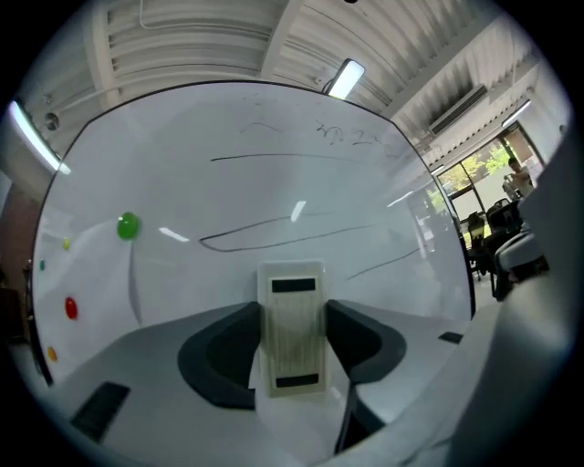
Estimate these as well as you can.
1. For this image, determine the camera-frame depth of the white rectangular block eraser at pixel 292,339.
From the lens, the white rectangular block eraser at pixel 292,339 is about 9.0 centimeters away.
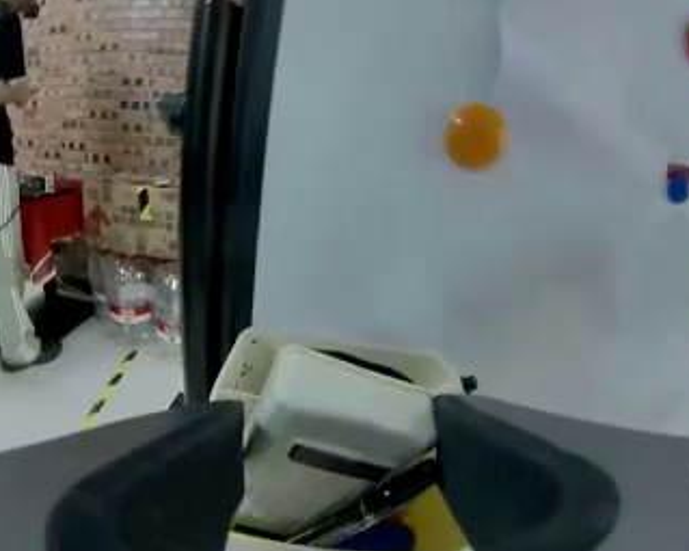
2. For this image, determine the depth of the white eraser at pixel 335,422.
From the lens, the white eraser at pixel 335,422 is about 8.7 centimeters away.
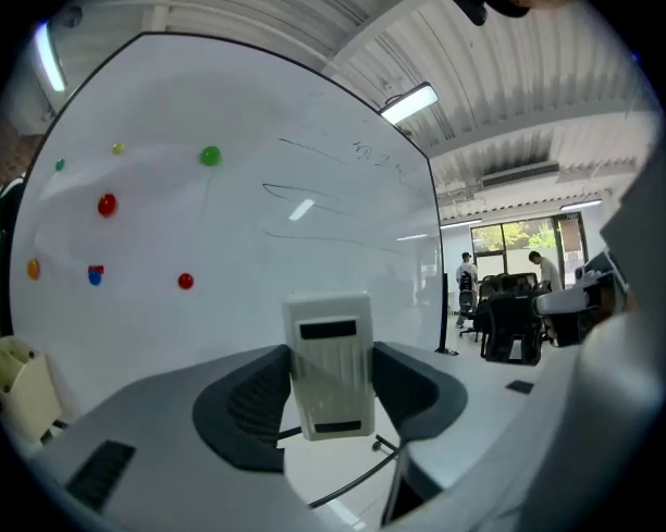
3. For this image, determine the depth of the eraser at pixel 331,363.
From the lens, the eraser at pixel 331,363 is about 9.3 centimeters away.
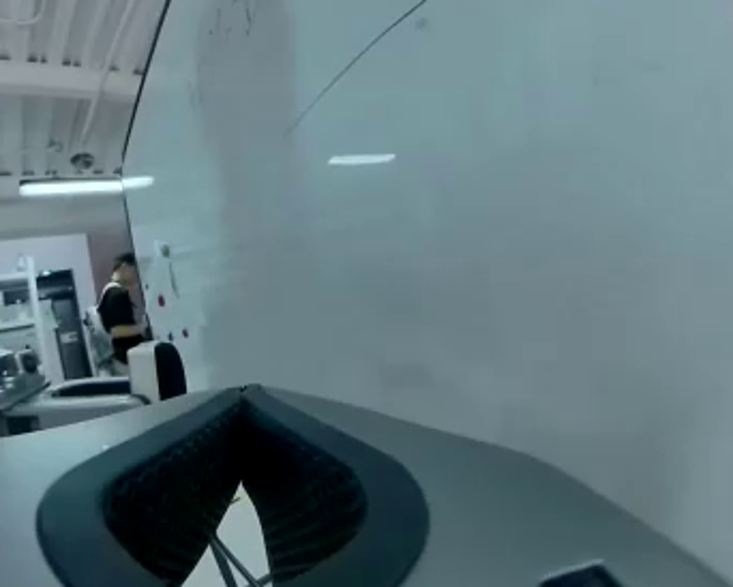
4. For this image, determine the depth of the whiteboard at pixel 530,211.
From the lens, the whiteboard at pixel 530,211 is about 18.7 centimeters away.
